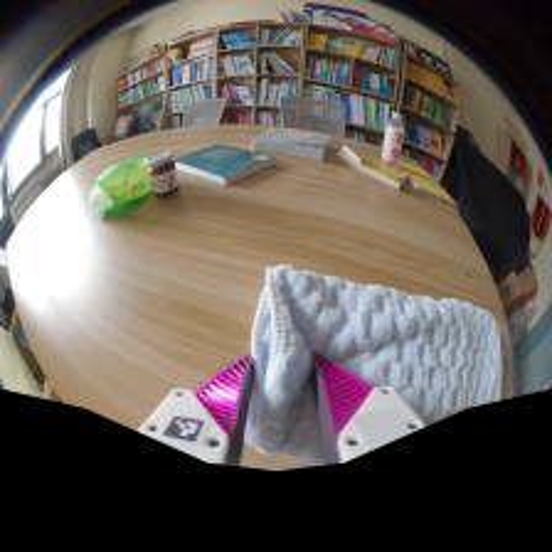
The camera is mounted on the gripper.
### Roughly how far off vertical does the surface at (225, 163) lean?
Approximately 89°.

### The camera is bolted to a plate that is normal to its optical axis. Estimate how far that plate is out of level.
Approximately 40°.

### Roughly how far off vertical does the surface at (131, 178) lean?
Approximately 30°.

